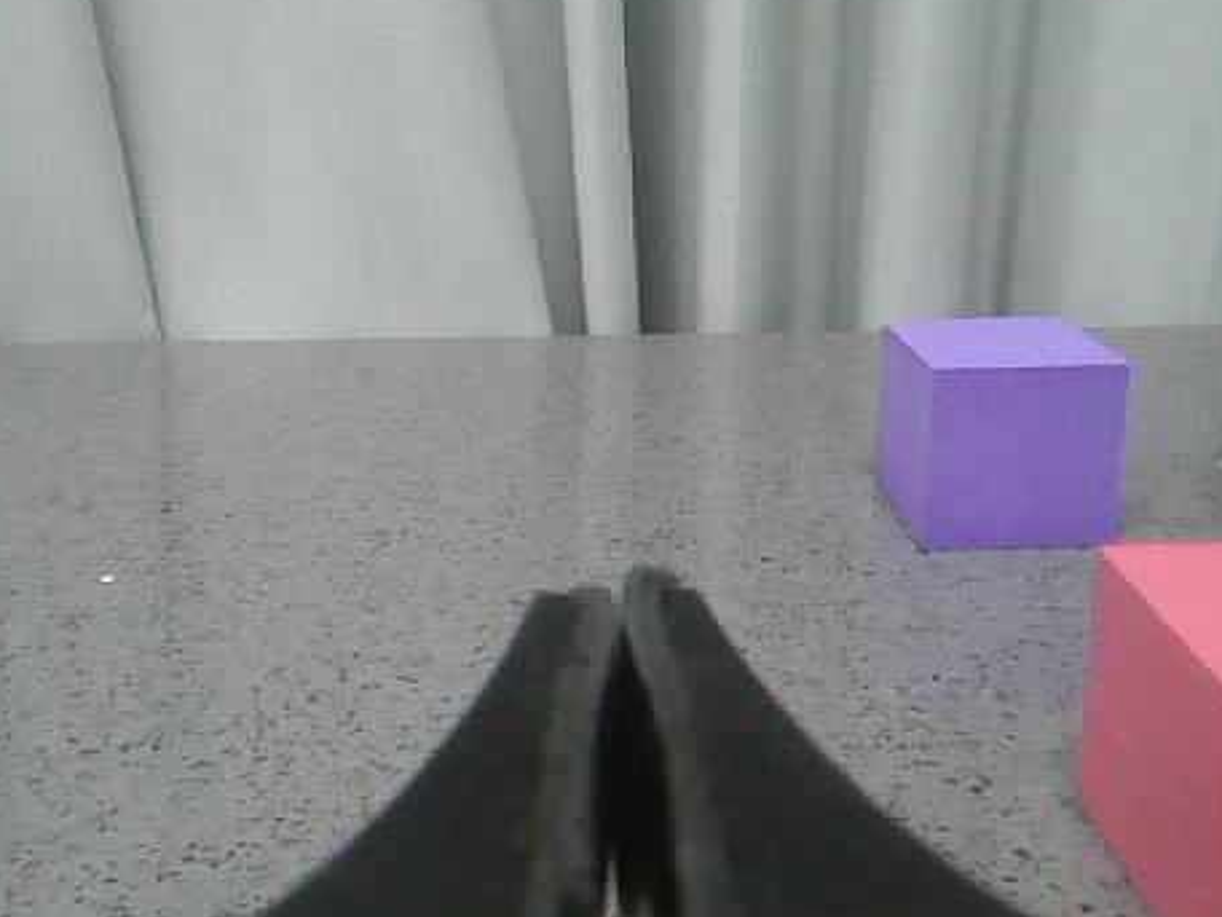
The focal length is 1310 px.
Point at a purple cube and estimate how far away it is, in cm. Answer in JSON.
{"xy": [1000, 411], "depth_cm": 39.9}
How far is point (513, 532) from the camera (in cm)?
43.2
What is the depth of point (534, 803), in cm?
7.9
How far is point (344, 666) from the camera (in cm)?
34.8
